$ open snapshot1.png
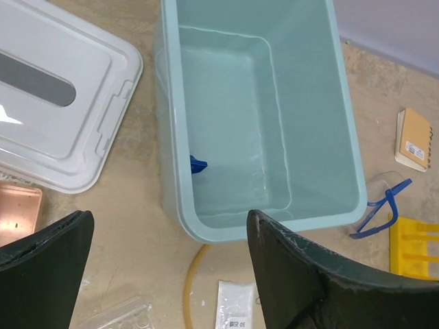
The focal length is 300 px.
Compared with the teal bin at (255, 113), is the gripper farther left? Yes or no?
yes
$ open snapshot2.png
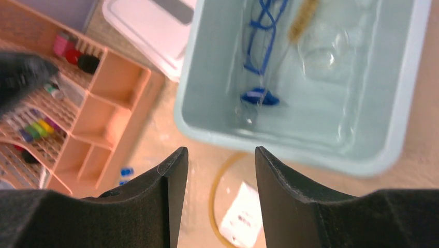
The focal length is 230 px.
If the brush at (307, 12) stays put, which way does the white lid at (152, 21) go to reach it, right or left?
right
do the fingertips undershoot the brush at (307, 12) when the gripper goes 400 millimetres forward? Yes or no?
no
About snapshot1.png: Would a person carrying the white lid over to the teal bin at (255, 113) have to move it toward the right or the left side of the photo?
right
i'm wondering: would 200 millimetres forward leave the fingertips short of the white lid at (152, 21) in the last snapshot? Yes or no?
yes
